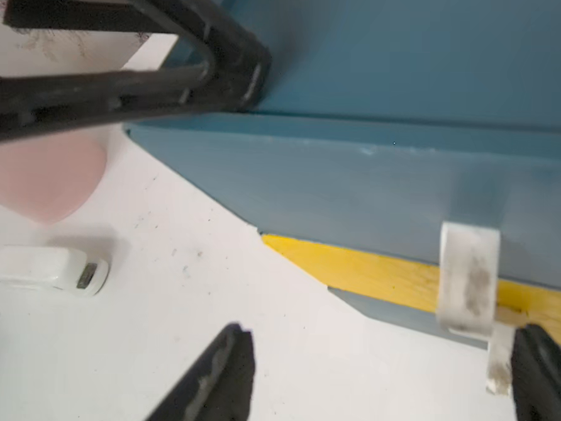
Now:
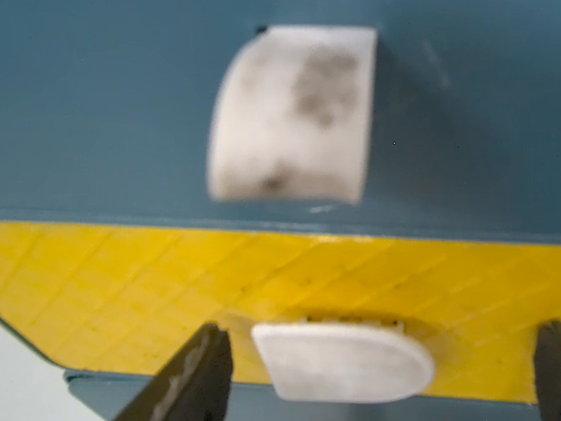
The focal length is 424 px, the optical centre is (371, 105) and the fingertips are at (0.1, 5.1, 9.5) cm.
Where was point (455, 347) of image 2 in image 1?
[557, 324]
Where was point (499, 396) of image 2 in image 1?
out of view
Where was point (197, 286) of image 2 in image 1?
[400, 275]
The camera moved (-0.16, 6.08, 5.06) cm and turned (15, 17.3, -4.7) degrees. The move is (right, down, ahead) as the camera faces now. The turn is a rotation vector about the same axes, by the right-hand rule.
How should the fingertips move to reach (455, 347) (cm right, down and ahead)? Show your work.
Same point in image 1: (557, 324)
Lens distortion: small, but non-square pixels can throw off triangulation
Estimated depth ~ 9.7 cm
Right of the camera ~ 1.9 cm
Down from the camera ~ 5.2 cm
From the fingertips = (right, down, depth) - fingertips = (1.9, 5.2, 9.7) - (0.1, 5.1, 9.5) = (1.8, 0.1, 0.2) cm
Between the fingers? yes
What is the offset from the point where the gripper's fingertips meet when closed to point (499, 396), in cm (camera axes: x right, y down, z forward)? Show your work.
Same point in image 1: out of view, so can't triangulate
Estimated depth ~ 11.1 cm
Right of the camera ~ 3.3 cm
Down from the camera ~ 7.1 cm
From the fingertips = (right, down, depth) - fingertips = (3.3, 7.1, 11.1) - (0.1, 5.1, 9.5) = (3.2, 2.0, 1.6) cm
Between the fingers? no
